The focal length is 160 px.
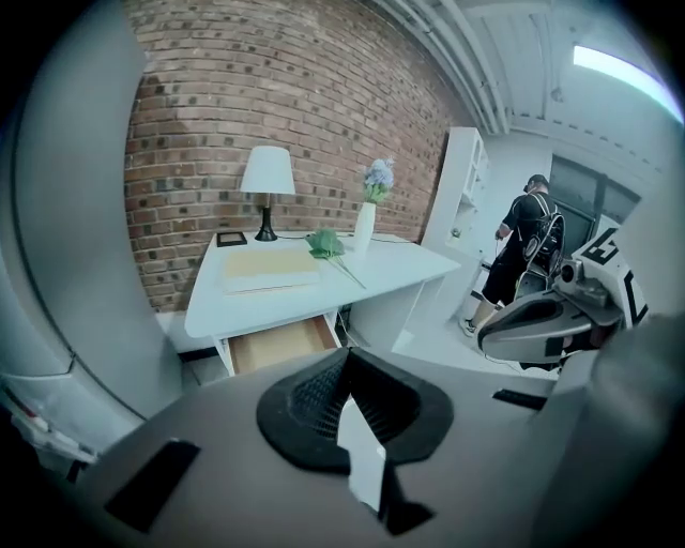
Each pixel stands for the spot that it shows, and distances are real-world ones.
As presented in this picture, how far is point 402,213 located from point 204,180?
1.411 meters

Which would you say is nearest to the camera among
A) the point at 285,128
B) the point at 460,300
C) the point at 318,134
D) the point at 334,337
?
the point at 334,337

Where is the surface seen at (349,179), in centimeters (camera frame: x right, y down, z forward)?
(3.5, -56.5, 90.7)

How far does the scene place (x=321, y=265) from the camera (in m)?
0.515

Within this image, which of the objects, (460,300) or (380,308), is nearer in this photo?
(380,308)

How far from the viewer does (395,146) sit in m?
0.966

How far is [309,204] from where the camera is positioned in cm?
84.4

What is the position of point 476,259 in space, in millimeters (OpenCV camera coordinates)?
(1200, -109, 1214)

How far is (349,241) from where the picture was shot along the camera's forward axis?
0.849m

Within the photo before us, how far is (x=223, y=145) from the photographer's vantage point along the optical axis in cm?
47.5

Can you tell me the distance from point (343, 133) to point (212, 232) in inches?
33.64

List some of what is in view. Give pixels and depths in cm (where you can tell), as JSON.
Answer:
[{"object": "drawer", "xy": [282, 344], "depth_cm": 47.8}, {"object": "person", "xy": [524, 250]}]

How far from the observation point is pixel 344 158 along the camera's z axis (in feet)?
2.697

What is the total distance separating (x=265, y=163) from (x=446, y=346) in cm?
172.2

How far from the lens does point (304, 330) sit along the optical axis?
0.538m

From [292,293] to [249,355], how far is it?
269 millimetres

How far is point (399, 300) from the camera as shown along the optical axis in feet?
2.910

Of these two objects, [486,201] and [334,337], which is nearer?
[334,337]
